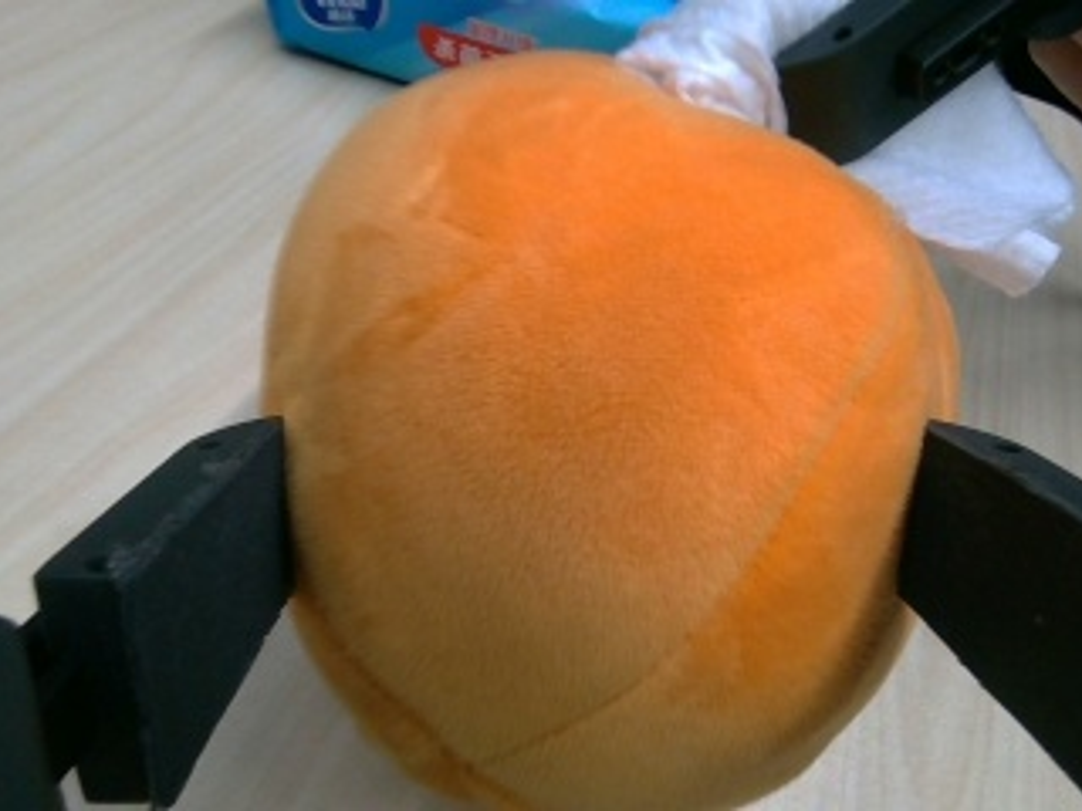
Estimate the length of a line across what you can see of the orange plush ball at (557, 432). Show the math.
True size ≈ 7.6 cm
Endpoints: (285, 432), (921, 432)
Size in the image = 921 - 285 = 636 px
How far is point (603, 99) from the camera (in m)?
0.085
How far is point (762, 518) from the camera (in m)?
0.087
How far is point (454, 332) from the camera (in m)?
0.078
